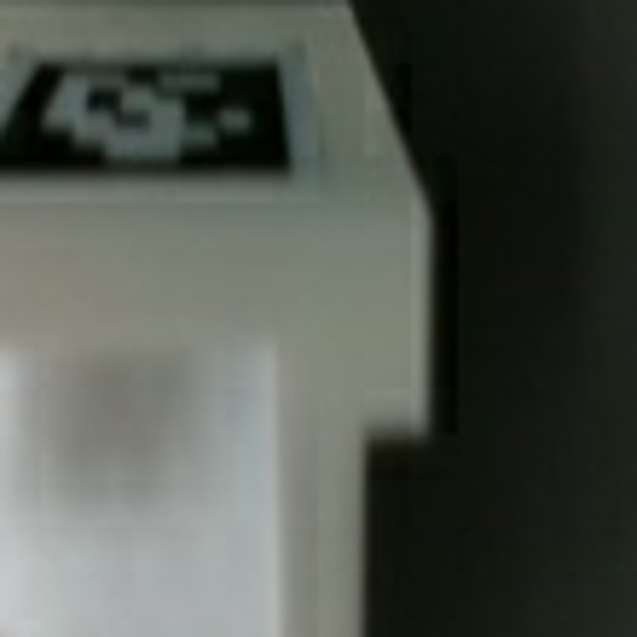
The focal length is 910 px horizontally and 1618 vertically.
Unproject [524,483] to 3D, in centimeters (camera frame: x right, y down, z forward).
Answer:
(2.4, 1.1, 10.6)

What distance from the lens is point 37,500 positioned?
0.099 m

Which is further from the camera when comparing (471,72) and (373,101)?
(471,72)

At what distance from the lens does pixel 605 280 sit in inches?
4.02

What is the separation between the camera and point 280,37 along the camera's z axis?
0.083m

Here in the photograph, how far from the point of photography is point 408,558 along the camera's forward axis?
0.350ft

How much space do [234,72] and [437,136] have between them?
1.18 inches

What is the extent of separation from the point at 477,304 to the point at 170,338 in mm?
55

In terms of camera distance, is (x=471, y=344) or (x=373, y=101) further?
(x=471, y=344)

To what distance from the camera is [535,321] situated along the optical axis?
0.336 ft

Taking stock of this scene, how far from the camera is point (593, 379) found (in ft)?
0.342

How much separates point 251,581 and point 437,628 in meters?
0.023

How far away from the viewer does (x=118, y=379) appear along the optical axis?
0.097 meters

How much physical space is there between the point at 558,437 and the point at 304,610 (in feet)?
0.184

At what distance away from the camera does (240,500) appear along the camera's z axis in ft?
0.330

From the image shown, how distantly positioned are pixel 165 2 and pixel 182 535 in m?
0.033

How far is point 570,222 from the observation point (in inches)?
3.96

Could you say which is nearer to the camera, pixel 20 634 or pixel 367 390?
pixel 367 390

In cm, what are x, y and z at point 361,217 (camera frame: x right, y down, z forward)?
(0.2, -0.3, 5.2)

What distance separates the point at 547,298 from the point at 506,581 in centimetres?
2.0

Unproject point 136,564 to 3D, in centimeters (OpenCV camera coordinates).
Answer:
(-2.0, 1.5, 10.1)
